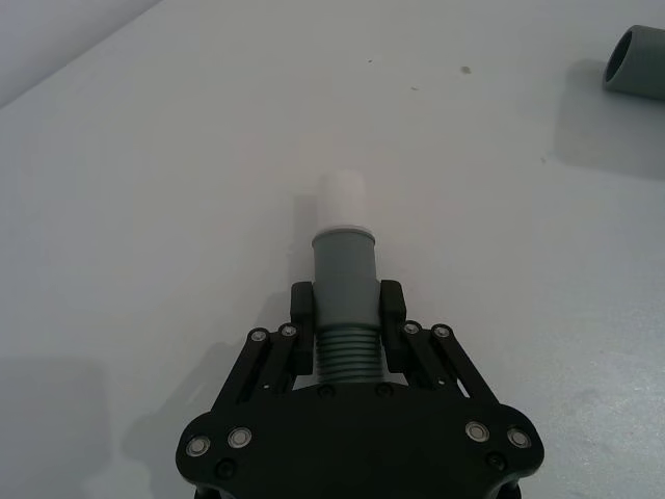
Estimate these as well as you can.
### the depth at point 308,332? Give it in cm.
Approx. 14.9 cm

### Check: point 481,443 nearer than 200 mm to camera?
Yes

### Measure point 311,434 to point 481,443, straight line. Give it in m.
Approx. 0.043 m

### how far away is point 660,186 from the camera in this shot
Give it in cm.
Approx. 20.1 cm

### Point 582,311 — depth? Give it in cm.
Approx. 17.2 cm

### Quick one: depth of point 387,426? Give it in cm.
Approx. 10.7 cm

